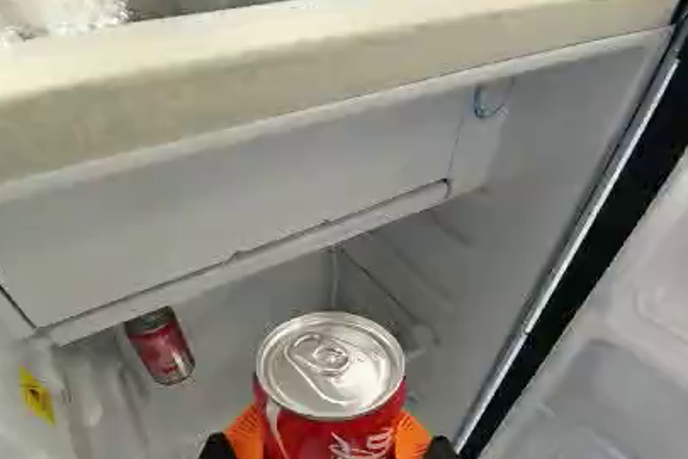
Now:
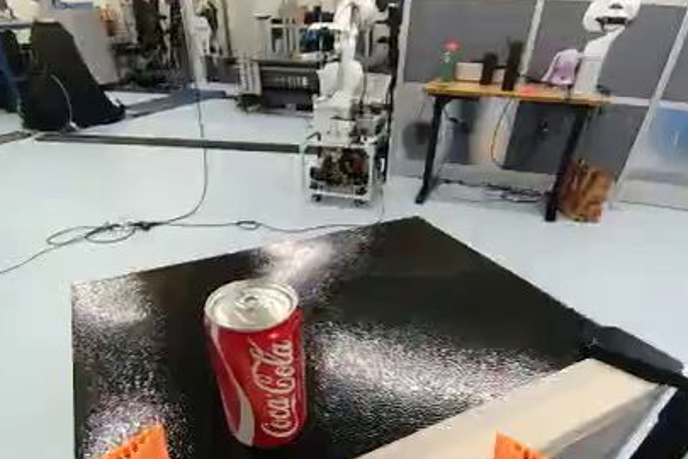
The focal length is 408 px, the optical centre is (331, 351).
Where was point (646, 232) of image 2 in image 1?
hidden
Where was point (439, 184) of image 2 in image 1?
hidden
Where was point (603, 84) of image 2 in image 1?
out of view
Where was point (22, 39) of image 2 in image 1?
out of view
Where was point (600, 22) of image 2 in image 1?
out of view
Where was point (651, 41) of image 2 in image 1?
out of view
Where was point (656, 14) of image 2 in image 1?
out of view
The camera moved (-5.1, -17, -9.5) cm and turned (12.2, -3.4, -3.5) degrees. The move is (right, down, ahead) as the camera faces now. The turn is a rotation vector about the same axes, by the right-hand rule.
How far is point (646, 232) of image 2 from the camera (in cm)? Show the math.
Match in image 1: hidden, so can't triangulate
Depth: about 265.7 cm
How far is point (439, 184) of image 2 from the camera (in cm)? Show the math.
Match in image 1: hidden, so can't triangulate
Depth: about 334.4 cm
